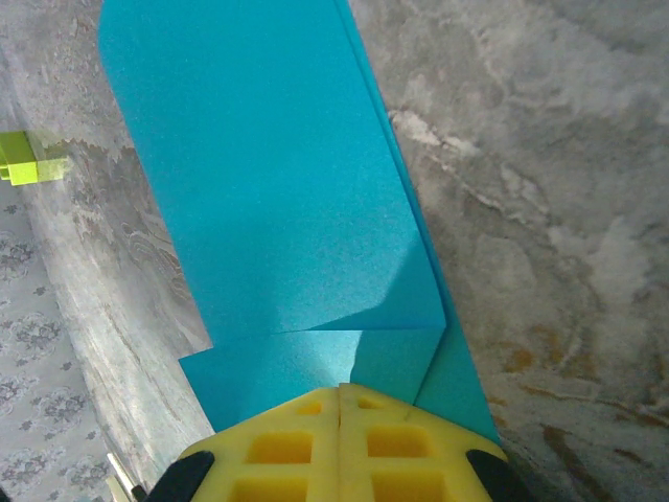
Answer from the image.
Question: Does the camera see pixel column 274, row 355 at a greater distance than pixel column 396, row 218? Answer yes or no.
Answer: Yes.

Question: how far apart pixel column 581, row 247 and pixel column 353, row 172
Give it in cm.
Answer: Looks like 3.8 centimetres.

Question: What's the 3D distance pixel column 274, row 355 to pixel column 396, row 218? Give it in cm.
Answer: Straight line: 6.3 centimetres.

